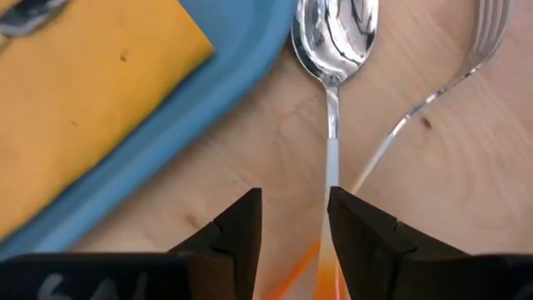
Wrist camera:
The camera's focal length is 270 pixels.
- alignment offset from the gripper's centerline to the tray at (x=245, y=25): left 2.3 cm; up 6.8 cm
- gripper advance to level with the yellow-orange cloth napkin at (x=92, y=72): 5.8 cm
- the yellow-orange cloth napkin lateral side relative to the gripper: left
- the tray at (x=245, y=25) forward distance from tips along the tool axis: 6.1 cm
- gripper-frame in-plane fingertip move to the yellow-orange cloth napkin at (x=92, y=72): left 10.8 cm; up 4.5 cm
